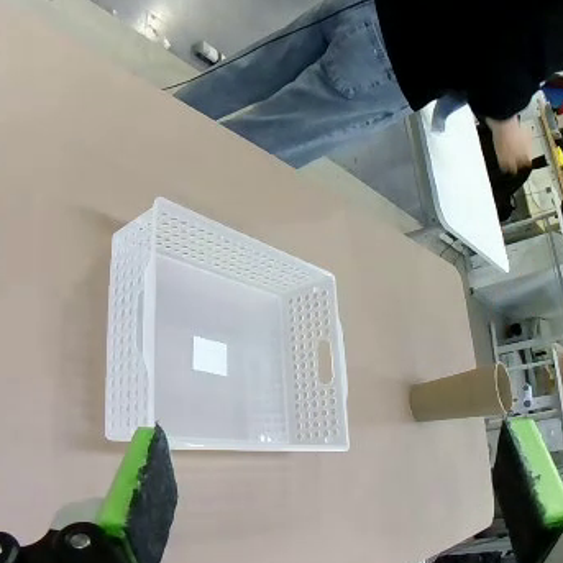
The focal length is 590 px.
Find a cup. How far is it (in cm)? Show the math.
Pixel: (460, 389)
Edges: (408, 399), (511, 388)
Span in the image = sqrt((511 - 408)^2 + (399 - 388)^2) = 104 px
True span: about 17.1 cm
Depth = focal length * true span / span in the image = 590 * 17.1 / 104 = 97.0 cm
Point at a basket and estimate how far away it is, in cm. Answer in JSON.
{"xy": [228, 350], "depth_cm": 63.0}
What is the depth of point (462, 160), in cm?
171.1
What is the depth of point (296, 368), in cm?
70.2
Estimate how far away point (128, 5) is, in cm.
189.2
